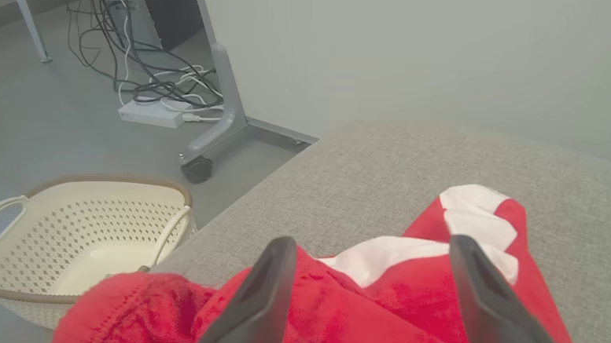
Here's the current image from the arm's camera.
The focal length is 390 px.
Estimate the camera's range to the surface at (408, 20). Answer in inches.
22.5 inches
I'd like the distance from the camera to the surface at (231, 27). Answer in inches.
32.1 inches
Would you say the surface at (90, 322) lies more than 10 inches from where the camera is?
No
